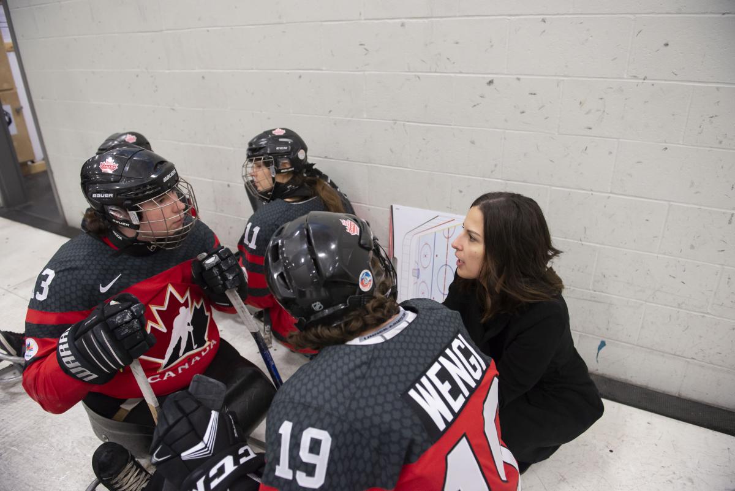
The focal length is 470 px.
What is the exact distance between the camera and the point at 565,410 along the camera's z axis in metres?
1.62

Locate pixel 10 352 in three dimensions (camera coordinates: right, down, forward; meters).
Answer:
(-1.85, 0.55, 2.41)

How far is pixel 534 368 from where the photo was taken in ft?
4.94

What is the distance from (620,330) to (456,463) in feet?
5.47

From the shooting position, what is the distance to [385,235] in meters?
2.70

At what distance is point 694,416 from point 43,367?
8.49 feet

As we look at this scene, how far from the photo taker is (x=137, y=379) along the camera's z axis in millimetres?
1403

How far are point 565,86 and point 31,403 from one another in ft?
9.59

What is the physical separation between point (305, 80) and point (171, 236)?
135 cm

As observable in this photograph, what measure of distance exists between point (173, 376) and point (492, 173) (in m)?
1.60

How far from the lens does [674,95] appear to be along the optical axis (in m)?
1.74

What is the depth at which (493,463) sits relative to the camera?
1.00 m

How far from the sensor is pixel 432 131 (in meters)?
2.27

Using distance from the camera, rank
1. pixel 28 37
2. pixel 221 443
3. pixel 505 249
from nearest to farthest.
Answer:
pixel 221 443
pixel 505 249
pixel 28 37

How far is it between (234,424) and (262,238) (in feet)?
3.44

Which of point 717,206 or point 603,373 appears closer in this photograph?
point 717,206

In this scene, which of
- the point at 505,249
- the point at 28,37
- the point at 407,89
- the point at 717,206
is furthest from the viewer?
the point at 28,37

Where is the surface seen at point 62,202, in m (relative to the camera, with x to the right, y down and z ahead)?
(-2.80, -0.39, 4.30)

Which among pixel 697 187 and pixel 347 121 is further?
pixel 347 121

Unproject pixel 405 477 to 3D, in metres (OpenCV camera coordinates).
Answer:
(0.07, 0.43, 0.87)

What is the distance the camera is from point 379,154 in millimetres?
2482

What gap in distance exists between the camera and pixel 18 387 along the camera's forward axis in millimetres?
2479
